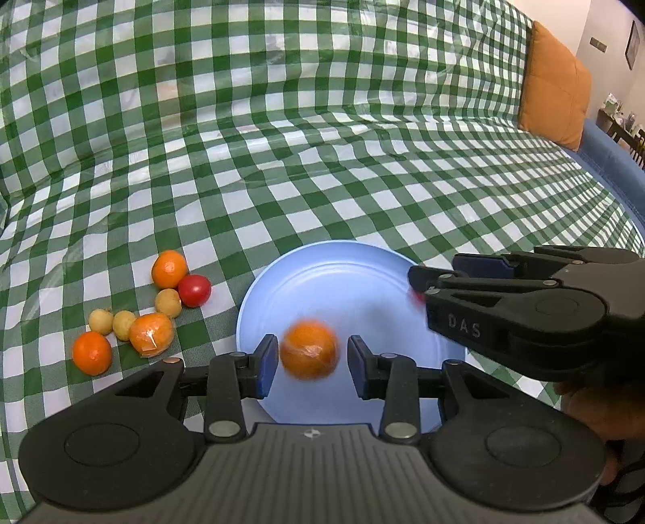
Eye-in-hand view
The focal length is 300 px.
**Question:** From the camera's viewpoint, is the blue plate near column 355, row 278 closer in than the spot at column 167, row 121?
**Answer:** Yes.

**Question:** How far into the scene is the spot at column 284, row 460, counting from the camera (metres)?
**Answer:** The spot at column 284, row 460 sits about 0.051m away.

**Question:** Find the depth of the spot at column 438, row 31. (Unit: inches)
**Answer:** About 18.9in.

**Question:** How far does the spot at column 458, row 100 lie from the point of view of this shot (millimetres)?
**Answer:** The spot at column 458, row 100 sits about 621mm away.

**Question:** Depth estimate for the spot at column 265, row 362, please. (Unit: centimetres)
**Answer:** Around 11.0cm.

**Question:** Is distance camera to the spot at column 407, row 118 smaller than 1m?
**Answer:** Yes.

